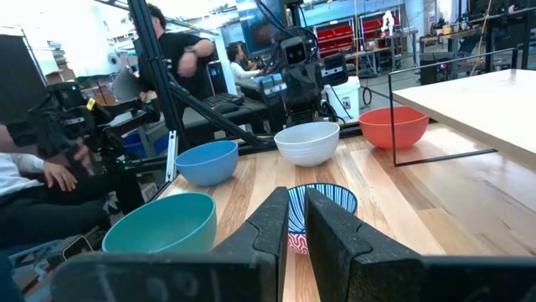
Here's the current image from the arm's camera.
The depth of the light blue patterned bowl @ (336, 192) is 39.1 centimetres.
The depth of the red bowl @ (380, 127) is 57.1 centimetres.
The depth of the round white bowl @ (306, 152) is 58.7 centimetres.
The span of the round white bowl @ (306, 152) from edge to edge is 13.5 centimetres.
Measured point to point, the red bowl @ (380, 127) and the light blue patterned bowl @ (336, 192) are 25.4 centimetres apart.
